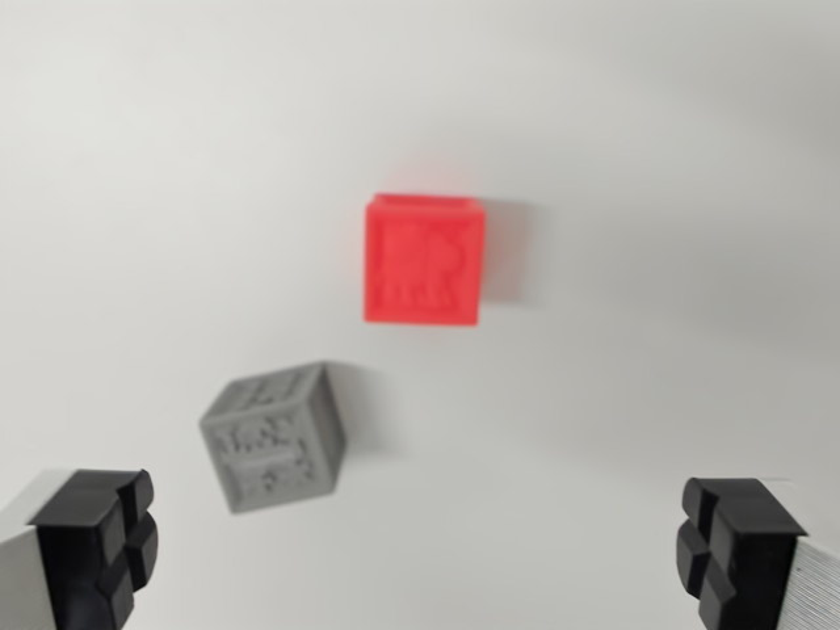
the on-screen vertical direction for getting the grey cube at (272, 432) to the red cube at (424, 239) is up
Measured against the grey cube at (272, 432), the red cube at (424, 239) falls to the right in the image.
